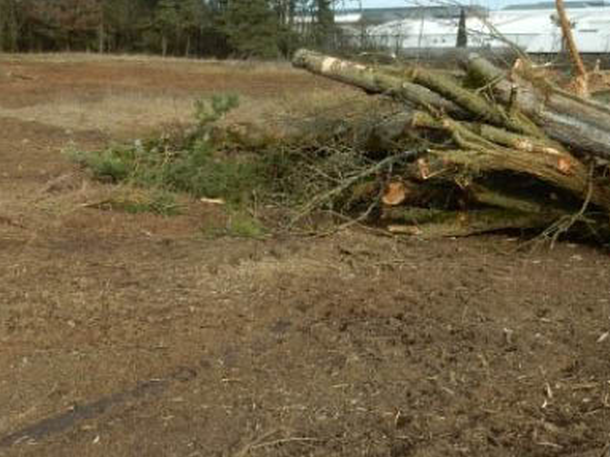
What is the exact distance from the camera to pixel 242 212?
23.8 feet

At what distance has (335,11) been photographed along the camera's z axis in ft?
110

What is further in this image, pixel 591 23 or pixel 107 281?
pixel 591 23

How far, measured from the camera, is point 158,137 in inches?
352

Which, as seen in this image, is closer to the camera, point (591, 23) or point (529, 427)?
point (529, 427)

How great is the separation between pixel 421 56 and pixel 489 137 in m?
2.31

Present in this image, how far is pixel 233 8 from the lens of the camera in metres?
38.5

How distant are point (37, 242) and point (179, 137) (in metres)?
2.95

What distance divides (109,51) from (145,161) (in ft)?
126

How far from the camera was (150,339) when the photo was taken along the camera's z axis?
14.4 ft

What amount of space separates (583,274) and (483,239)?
1.04 metres

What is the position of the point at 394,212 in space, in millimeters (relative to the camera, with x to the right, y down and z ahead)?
(638, -118, 6618)

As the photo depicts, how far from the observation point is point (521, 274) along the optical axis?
5595 mm

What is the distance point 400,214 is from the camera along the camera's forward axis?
6.58 meters

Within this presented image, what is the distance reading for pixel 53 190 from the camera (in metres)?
7.97

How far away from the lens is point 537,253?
6.15 m

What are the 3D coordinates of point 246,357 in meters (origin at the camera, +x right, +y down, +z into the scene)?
(-0.26, 0.57, 4.20)

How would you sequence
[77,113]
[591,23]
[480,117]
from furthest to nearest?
[591,23], [77,113], [480,117]

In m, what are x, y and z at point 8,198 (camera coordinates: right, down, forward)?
(-2.39, -0.25, 7.49)

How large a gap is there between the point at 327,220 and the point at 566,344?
2817 millimetres

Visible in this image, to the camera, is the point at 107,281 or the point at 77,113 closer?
the point at 107,281

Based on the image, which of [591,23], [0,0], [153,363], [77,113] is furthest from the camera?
[0,0]

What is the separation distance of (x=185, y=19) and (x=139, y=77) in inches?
704
